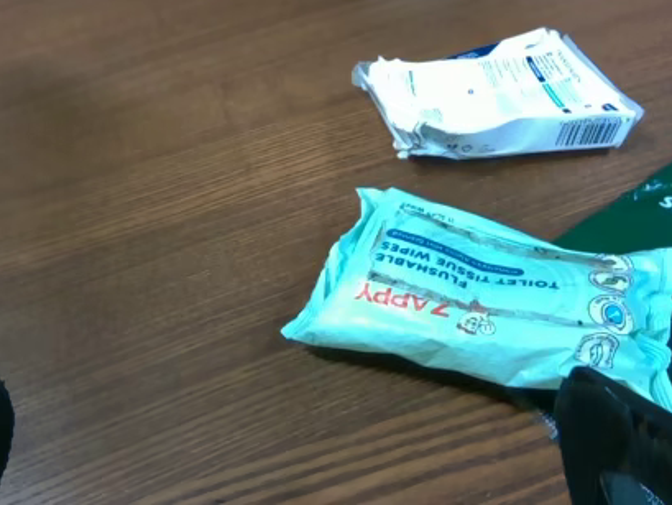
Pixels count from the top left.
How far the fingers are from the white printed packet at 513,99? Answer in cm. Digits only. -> 21.8
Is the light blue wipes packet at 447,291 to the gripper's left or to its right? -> right
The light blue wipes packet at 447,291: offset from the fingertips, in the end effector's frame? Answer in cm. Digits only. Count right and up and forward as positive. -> (5.5, -3.3, 8.1)
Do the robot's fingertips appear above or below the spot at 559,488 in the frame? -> above
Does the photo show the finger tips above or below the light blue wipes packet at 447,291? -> below
